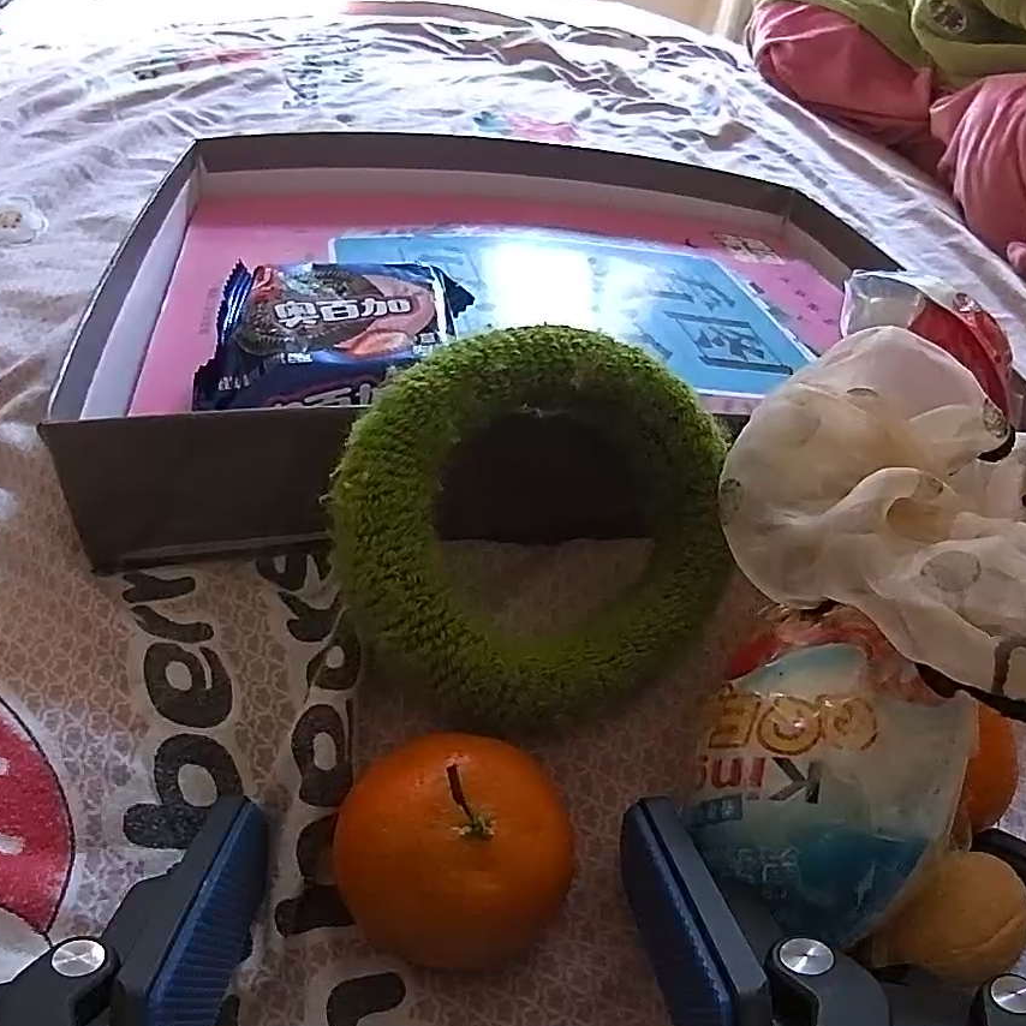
After turning the image 90 degrees counterclockwise, is the green fuzzy scrunchie above or below the blue biscuit packet at [312, 334]?
Answer:
above
Putting the green fuzzy scrunchie and the blue biscuit packet at [312, 334] in a lunchbox without changing their sideways order in the image, on which side does the blue biscuit packet at [312, 334] end up: right or left?
Answer:
left
Would tapping the dark shallow box at [172, 485] from the right move it closer to the middle of the image?
Answer:
no
Trimming the image from the top edge downward, which of the blue biscuit packet at [312, 334] or the green fuzzy scrunchie stays visible longer?
Answer:
the green fuzzy scrunchie
Which wording, farther from or closer to, turns 'the blue biscuit packet at [312, 334] is ___ the lens than the smooth round orange at [452, 854]' into a correct statement?
Answer:
farther from
To push the dark shallow box at [172, 485] off the farther of the photo's left and right edges, which side of it do I poke, left or right?
Answer:
left
